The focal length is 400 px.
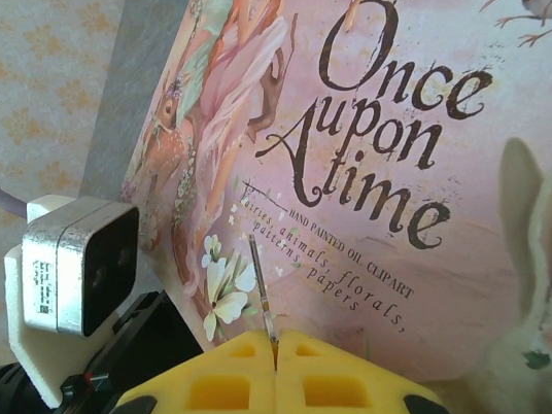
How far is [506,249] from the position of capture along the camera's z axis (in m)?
0.071

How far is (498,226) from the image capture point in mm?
73

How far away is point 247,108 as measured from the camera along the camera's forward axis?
0.477 ft

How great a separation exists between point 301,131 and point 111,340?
130 mm

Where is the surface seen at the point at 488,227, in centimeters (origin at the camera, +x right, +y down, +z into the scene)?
(4.0, 0.4, 7.4)

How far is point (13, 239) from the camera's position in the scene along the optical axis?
63.5 centimetres

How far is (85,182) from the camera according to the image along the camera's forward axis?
2.030ft

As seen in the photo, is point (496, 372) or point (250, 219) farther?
point (250, 219)

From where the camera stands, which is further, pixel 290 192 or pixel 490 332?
pixel 290 192

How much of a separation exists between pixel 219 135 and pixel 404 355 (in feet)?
0.349

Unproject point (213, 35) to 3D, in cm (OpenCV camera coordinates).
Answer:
(-2.8, -7.6, 17.7)

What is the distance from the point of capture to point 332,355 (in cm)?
7.8

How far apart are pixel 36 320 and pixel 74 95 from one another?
2.084 feet

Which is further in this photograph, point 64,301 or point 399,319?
point 64,301

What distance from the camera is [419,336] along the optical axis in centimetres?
8.0

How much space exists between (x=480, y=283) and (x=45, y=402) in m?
0.162

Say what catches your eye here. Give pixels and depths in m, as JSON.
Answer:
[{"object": "thin metal key", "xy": [263, 296], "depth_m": 0.118}]

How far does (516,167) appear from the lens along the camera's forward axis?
0.072 m
